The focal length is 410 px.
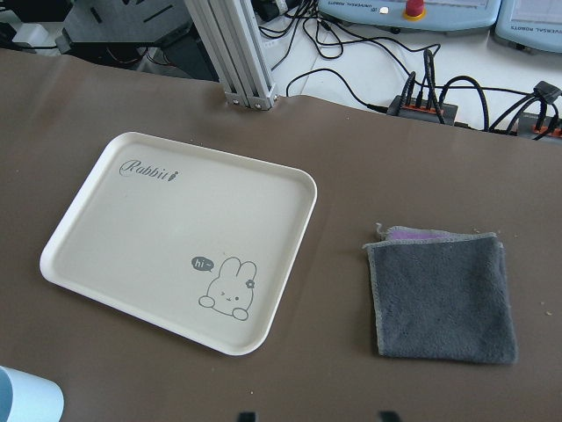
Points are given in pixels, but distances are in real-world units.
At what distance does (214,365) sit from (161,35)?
494mm

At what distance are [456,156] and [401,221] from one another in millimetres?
103

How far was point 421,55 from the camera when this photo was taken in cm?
67.1

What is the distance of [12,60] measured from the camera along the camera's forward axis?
2.333ft

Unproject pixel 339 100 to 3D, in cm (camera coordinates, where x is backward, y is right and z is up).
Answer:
(-66.0, 9.3, 17.7)

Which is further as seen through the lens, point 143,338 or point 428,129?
point 428,129

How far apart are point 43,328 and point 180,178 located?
238mm

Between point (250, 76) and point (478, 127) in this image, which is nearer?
point (250, 76)

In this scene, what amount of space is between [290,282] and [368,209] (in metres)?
0.120

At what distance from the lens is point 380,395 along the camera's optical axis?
375mm

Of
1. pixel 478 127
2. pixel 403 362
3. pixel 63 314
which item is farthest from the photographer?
pixel 478 127

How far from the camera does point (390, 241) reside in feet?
1.377

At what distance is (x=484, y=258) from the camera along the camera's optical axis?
397 millimetres

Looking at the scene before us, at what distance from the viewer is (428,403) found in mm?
364

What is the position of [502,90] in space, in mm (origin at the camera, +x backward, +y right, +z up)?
(-606, 330, 179)

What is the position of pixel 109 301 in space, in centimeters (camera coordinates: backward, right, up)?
(-46.5, -19.8, -10.5)

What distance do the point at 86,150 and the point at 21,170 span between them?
0.104 metres

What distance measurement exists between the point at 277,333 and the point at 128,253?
21.0 centimetres

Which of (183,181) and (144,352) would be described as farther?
(183,181)

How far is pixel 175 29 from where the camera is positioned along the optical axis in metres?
0.626

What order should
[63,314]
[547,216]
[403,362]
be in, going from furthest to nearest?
[63,314]
[547,216]
[403,362]

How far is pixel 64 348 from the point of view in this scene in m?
0.456

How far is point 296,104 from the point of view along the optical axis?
54.1 centimetres
